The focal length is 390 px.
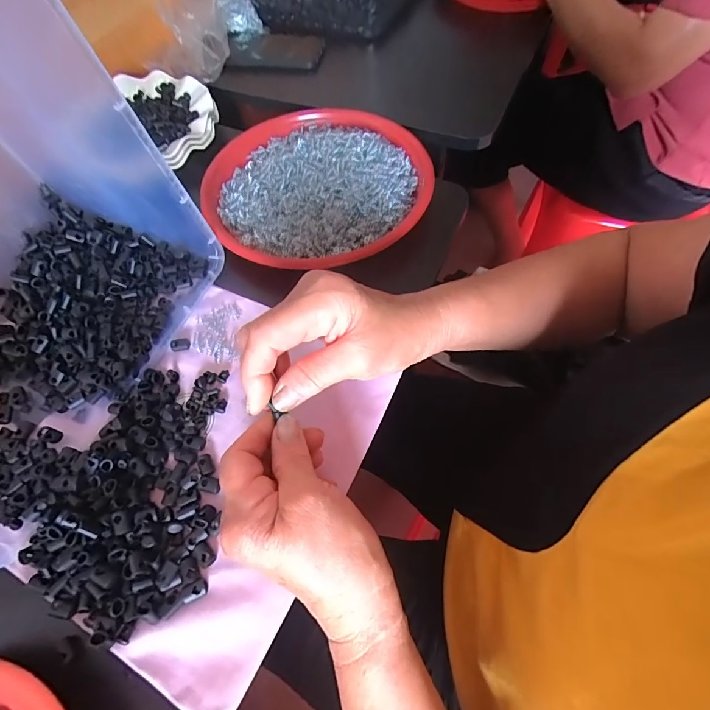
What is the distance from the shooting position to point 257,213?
1.338 ft

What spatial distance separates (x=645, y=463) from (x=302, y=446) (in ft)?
0.600

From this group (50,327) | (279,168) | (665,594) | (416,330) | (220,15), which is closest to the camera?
(665,594)

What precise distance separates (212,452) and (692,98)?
79.2 centimetres

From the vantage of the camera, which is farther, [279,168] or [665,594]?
[279,168]

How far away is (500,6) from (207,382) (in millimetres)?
711

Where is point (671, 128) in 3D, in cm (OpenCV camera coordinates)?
(49.9, -35.6, 61.7)

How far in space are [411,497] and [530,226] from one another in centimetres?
88.3

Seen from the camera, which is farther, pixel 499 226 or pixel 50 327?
pixel 499 226

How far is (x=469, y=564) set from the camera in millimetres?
292

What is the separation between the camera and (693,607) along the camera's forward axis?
15.3cm

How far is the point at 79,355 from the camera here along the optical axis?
0.327m

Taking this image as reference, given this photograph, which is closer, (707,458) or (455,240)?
(707,458)

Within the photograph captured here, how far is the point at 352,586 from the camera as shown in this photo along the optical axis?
0.646 ft

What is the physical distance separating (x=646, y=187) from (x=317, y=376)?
0.736 metres

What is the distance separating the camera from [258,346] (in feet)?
0.701

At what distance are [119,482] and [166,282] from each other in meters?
0.185

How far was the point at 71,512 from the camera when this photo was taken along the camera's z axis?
26.2 cm

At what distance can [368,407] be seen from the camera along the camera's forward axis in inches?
12.16

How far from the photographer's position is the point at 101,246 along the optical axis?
0.370 m

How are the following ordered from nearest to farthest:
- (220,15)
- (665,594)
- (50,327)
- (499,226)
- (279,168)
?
(665,594)
(50,327)
(279,168)
(220,15)
(499,226)

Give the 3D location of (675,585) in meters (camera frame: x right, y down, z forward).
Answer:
(0.131, 0.094, 0.161)

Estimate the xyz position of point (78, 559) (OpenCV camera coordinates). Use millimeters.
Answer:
(-179, 132, 254)
